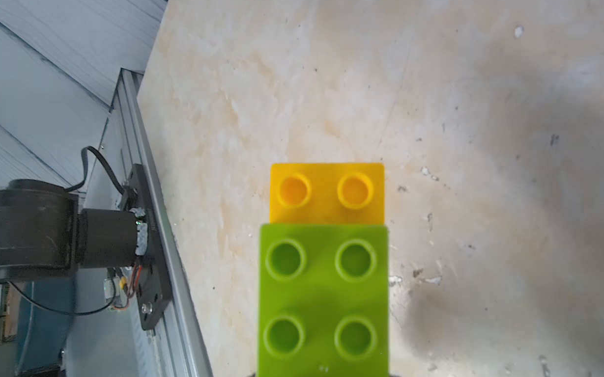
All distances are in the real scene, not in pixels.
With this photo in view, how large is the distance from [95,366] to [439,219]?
57.6cm

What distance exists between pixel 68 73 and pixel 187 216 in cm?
39.2

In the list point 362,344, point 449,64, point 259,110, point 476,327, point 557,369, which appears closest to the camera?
point 362,344

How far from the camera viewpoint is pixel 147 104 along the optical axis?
1.584 feet

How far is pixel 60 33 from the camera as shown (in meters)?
0.523

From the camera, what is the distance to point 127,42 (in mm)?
550

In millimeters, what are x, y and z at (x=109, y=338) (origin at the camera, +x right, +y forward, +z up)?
(-265, 477, -196)

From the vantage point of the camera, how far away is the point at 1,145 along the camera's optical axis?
61.3 centimetres

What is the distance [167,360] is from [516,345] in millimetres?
331

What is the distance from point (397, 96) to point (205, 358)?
0.882 feet

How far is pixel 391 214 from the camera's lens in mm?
166

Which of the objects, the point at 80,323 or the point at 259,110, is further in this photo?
the point at 80,323

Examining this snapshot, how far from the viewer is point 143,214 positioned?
0.403m

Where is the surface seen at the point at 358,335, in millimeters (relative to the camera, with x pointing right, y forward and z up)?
(12, 66, -28)

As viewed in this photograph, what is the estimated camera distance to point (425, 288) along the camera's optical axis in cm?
14.7

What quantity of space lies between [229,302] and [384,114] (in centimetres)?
18.8

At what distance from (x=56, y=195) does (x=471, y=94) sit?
379mm

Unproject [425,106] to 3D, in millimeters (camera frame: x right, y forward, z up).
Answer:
(61, 157, 37)

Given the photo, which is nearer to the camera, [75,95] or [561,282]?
[561,282]

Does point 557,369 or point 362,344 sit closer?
point 362,344

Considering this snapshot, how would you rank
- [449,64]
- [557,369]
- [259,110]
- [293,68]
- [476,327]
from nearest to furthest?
[557,369], [476,327], [449,64], [293,68], [259,110]

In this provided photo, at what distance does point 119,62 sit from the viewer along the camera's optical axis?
22.42 inches

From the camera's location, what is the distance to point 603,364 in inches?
3.89
